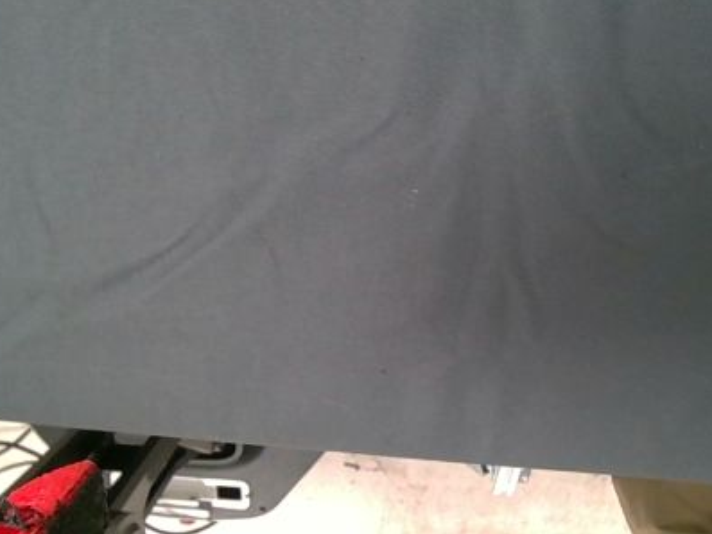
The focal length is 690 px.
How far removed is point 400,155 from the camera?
0.754ft

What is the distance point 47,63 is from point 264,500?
95.8 cm

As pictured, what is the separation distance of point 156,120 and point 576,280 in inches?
6.08

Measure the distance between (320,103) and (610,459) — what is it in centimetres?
18.5

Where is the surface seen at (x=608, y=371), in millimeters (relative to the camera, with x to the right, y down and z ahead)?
(98, 41, 260)

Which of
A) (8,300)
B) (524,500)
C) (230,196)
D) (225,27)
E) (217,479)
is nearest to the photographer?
(225,27)

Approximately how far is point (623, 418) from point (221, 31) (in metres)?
0.21

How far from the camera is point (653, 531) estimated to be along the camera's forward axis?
3.521 ft

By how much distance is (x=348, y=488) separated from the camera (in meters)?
1.49

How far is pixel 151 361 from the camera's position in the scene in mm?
273

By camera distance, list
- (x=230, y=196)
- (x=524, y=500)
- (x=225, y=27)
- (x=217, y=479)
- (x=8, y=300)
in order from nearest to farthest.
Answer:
1. (x=225, y=27)
2. (x=230, y=196)
3. (x=8, y=300)
4. (x=217, y=479)
5. (x=524, y=500)

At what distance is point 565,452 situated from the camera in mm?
279

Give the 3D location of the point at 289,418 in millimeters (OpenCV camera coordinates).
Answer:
(-27, 62, 281)

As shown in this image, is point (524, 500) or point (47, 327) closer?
point (47, 327)

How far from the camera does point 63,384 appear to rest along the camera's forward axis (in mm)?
281

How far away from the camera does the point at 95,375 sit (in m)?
0.28

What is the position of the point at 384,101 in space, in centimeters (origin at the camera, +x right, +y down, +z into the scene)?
(0.9, -5.3, 22.3)

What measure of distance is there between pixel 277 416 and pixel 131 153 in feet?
0.39

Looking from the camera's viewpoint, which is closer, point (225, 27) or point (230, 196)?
point (225, 27)

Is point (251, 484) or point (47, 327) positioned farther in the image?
point (251, 484)

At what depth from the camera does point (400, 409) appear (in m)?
0.28

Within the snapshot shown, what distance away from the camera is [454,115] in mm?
223

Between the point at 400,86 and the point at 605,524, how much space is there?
152.0 centimetres
